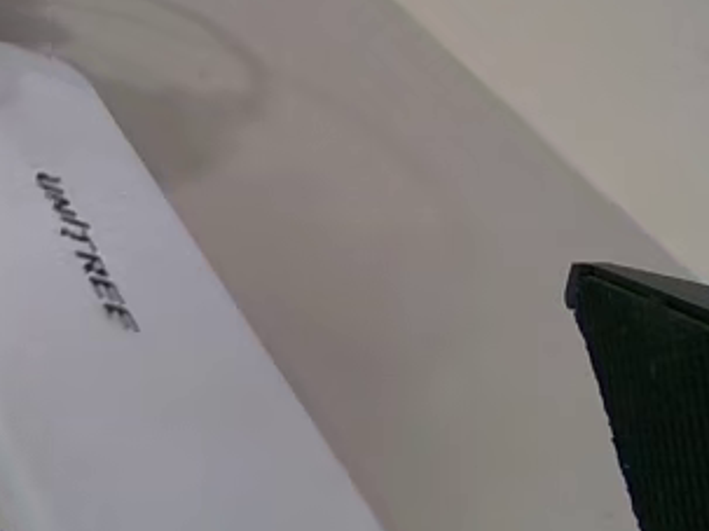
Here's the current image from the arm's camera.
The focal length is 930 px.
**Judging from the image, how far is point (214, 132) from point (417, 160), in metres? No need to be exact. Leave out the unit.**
0.07

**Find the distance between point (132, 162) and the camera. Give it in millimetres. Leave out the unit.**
260

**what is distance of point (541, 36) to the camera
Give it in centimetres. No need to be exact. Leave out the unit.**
43

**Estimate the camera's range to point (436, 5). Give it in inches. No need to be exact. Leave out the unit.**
17

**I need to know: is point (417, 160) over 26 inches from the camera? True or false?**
false

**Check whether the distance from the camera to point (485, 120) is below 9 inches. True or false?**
false

